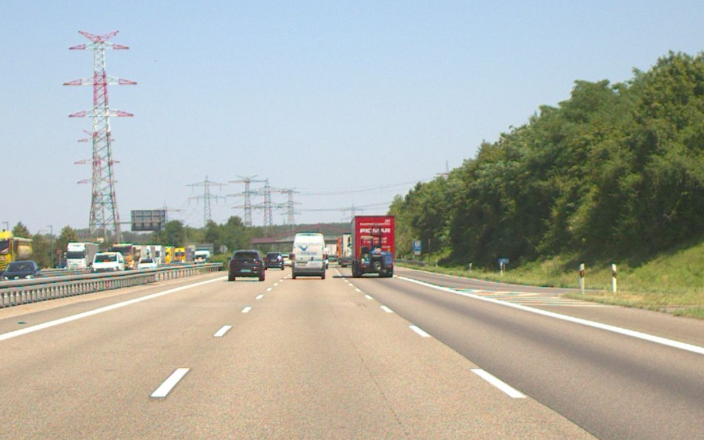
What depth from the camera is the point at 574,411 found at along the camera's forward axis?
878 inches

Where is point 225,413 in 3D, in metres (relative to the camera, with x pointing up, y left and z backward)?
(-1.78, 1.17, -21.48)

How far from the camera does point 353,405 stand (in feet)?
74.7

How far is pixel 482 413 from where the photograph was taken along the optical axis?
21.7 meters

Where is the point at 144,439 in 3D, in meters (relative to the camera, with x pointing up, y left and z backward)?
(-1.74, 1.65, -18.50)

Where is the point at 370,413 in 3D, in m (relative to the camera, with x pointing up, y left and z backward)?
(-1.79, -0.17, -21.67)

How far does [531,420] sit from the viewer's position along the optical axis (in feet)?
68.1

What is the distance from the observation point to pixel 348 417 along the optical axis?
21228mm

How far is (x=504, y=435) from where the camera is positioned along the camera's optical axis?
19340 mm

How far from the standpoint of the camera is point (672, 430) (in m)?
19.8

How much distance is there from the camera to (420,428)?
64.7 feet

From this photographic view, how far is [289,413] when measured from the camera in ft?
70.7
